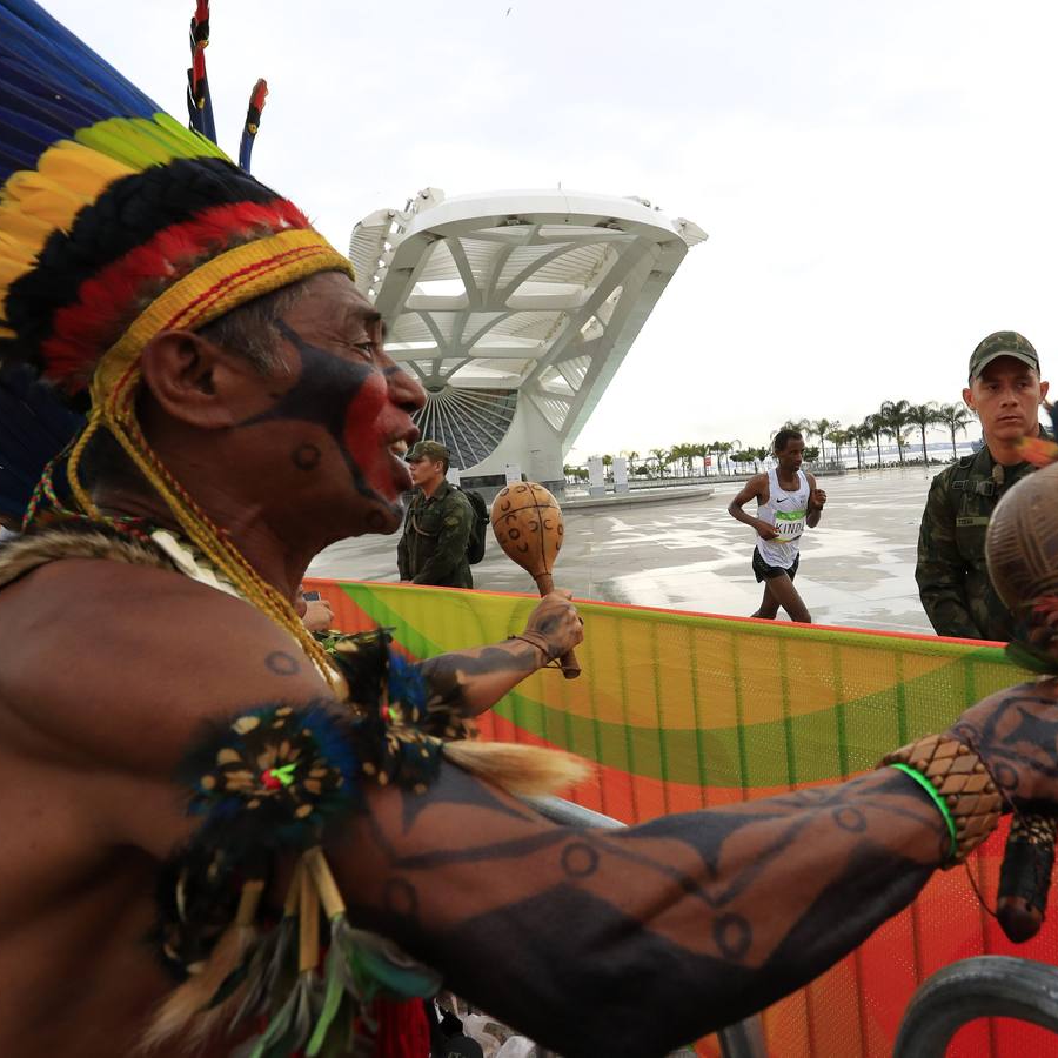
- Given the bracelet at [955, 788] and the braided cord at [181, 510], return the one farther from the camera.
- The braided cord, by depth.
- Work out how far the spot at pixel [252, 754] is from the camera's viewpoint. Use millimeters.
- The camera is 542mm from the spot at pixel [252, 754].
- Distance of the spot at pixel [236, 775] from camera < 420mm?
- No.
